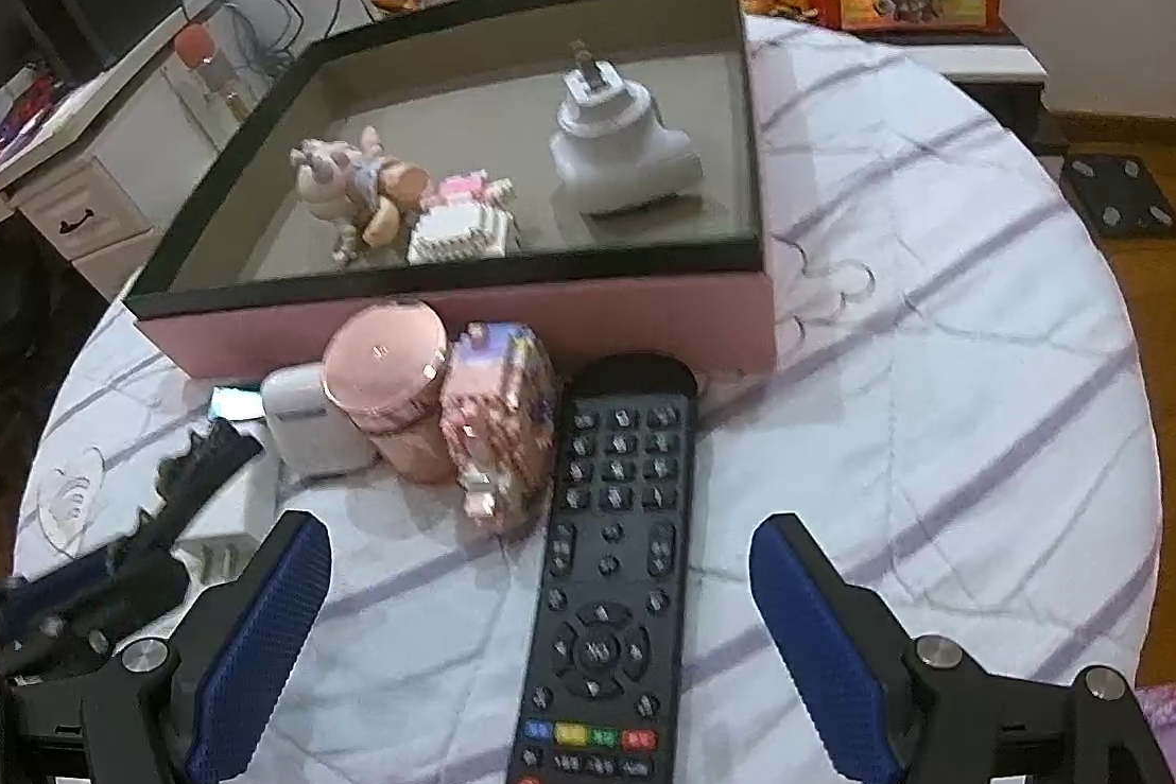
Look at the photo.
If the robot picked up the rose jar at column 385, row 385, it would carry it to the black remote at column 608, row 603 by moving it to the right in the frame.
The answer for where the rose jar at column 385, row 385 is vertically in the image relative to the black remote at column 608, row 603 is up.
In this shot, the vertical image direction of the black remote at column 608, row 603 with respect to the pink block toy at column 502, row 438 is down.
